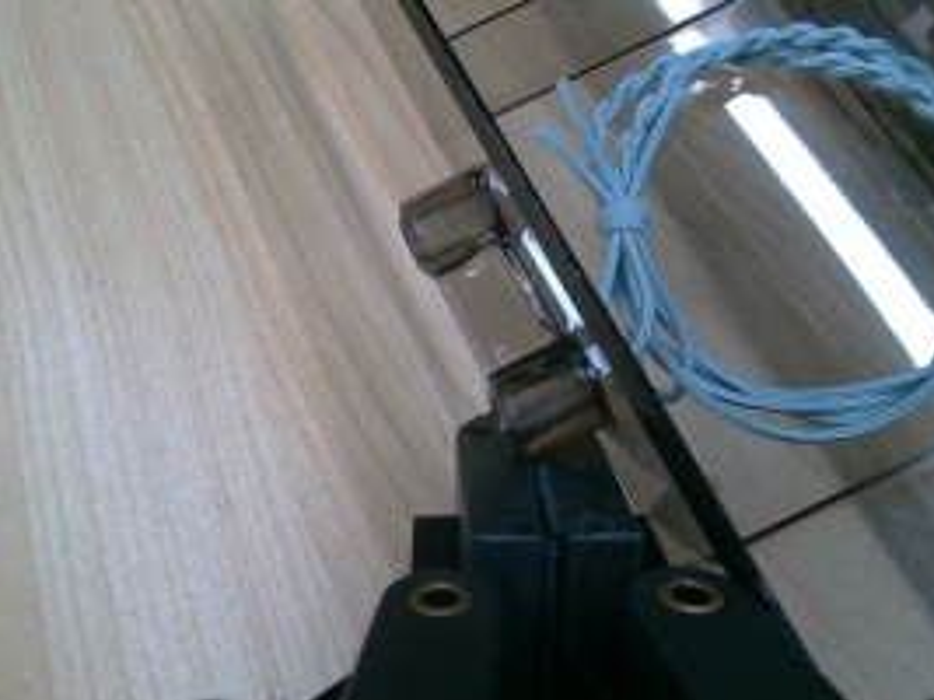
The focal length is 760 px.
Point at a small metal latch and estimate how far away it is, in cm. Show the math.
Location: (470, 239)
Edges: (444, 182), (572, 435)
Apparent size = sqrt((572 - 444)^2 + (435 - 182)^2) = 284 px
Real size: about 3.0 cm
Depth = focal length * real size / apparent size = 760 * 3.0 / 284 = 8.0 cm
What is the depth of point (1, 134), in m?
0.149
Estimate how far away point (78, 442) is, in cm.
12.7
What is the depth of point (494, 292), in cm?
8.0
